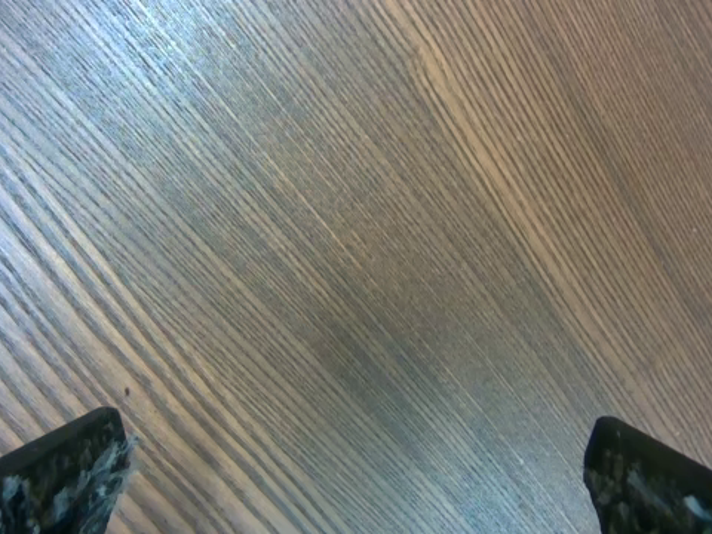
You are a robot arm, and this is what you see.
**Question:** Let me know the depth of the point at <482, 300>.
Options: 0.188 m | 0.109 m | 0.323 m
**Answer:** 0.188 m

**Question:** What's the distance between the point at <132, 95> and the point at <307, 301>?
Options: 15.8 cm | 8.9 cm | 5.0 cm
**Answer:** 8.9 cm

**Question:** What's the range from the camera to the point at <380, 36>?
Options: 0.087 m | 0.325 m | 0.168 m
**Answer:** 0.168 m

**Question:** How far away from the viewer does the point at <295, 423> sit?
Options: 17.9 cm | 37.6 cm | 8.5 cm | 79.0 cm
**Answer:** 17.9 cm

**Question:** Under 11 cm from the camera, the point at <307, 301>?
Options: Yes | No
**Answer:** No

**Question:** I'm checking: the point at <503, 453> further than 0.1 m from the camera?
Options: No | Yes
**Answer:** Yes

